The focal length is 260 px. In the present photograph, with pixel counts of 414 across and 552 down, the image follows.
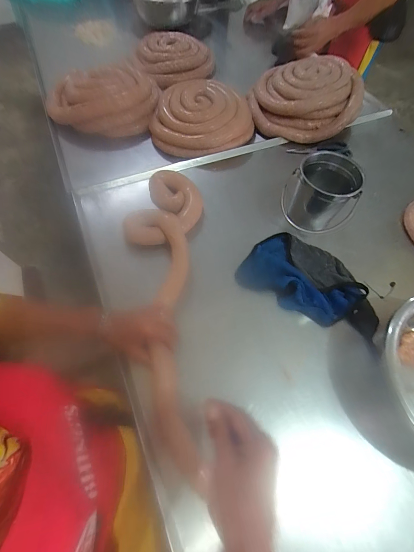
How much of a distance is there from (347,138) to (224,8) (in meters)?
0.96

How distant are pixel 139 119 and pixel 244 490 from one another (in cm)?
89.2

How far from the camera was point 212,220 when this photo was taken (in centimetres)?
77.1

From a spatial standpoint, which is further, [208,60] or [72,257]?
[72,257]

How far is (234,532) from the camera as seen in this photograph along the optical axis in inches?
8.91

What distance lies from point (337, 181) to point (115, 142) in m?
0.61

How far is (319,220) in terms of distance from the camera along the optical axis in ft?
2.02

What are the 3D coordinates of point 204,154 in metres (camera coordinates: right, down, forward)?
(-0.007, -0.352, 0.750)

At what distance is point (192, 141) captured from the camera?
2.370 feet

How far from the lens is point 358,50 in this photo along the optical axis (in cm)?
106.4

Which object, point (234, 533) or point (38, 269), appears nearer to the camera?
point (234, 533)

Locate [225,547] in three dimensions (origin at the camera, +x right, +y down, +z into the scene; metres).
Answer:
(0.016, 0.233, 0.222)

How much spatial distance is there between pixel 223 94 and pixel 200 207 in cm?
38.7

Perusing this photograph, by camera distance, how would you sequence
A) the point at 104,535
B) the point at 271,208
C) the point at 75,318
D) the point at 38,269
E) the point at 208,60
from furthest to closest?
1. the point at 38,269
2. the point at 208,60
3. the point at 271,208
4. the point at 75,318
5. the point at 104,535

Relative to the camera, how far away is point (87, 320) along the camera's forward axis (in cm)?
41.8

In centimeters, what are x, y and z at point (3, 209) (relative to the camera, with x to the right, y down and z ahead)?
(-131.8, -43.0, 167.1)

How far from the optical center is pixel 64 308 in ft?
1.35

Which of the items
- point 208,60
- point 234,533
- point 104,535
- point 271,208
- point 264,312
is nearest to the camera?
point 234,533

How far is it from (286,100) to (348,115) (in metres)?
0.18

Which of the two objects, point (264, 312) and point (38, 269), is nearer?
point (264, 312)

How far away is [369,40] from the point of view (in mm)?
1031

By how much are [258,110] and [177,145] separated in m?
0.29

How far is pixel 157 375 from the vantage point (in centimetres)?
44.0
